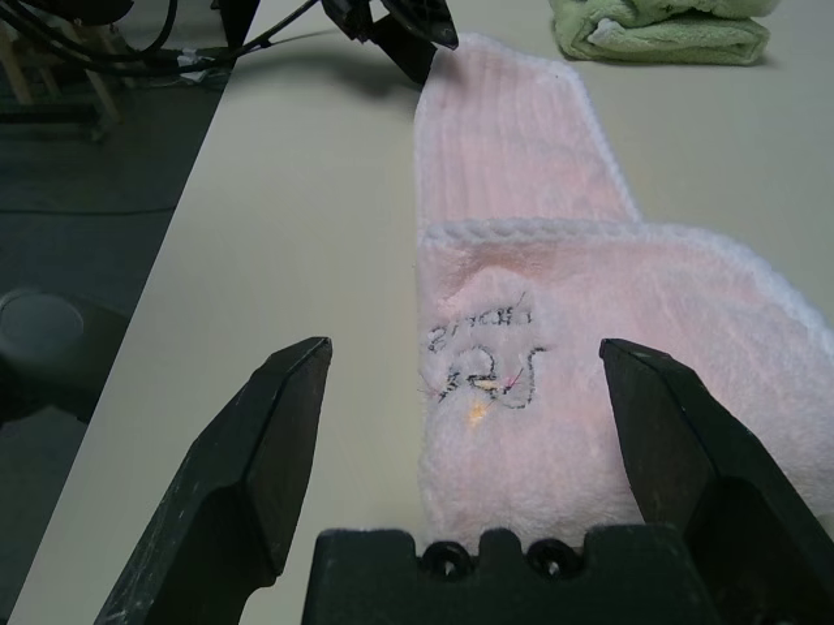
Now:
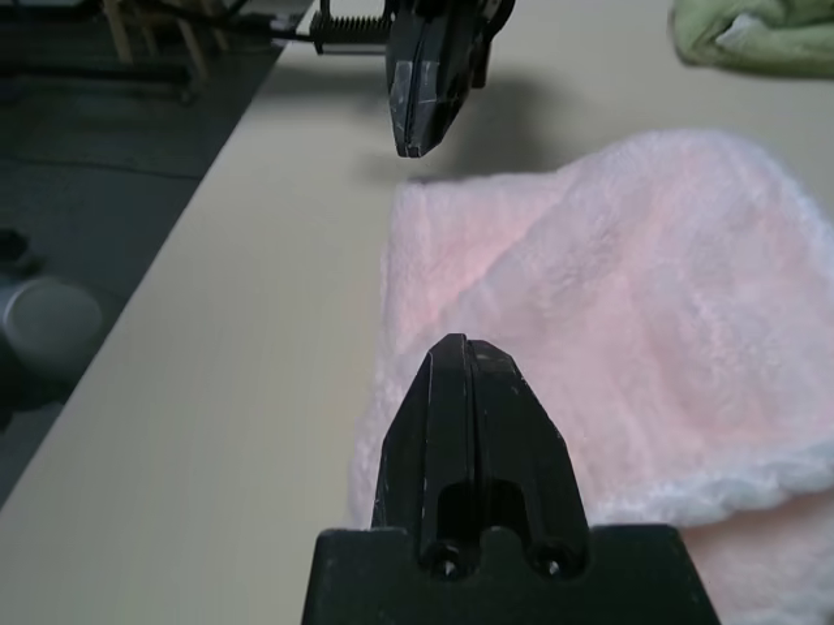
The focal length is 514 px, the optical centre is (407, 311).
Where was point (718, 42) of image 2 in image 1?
[590, 40]
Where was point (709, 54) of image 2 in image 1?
[585, 50]
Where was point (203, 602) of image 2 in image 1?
hidden
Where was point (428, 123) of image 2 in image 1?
moved
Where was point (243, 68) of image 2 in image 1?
[153, 103]
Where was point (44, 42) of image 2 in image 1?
out of view
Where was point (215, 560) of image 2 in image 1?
hidden
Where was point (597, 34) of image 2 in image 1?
[497, 40]
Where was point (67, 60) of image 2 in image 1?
out of view
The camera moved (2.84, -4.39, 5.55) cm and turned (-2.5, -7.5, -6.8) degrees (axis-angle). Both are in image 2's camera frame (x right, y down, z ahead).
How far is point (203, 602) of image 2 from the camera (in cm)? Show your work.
Same point in image 1: hidden, so can't triangulate
Depth ≈ 14.0 cm
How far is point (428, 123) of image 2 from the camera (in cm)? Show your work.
Same point in image 1: it moved, so can't triangulate
Depth ≈ 17.5 cm
